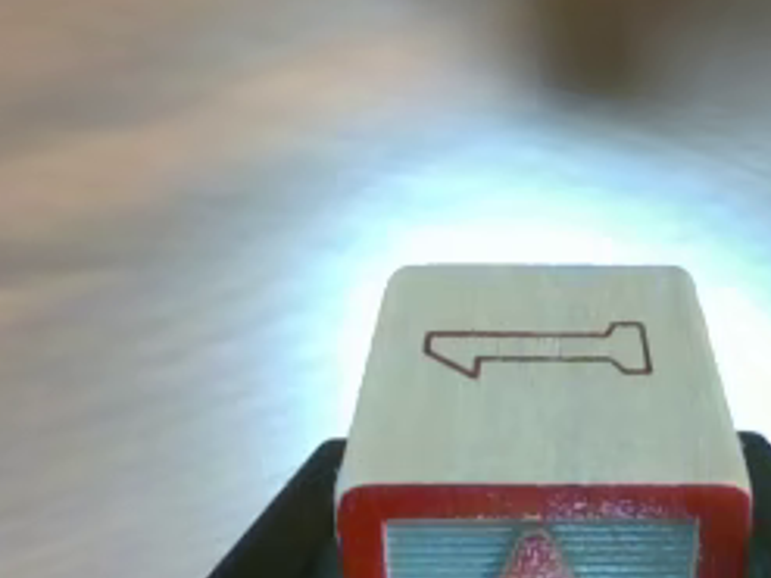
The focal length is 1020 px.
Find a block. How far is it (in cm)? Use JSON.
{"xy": [541, 488], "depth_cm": 7.0}
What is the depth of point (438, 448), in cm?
7.4
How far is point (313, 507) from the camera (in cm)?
7.8
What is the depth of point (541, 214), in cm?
15.1
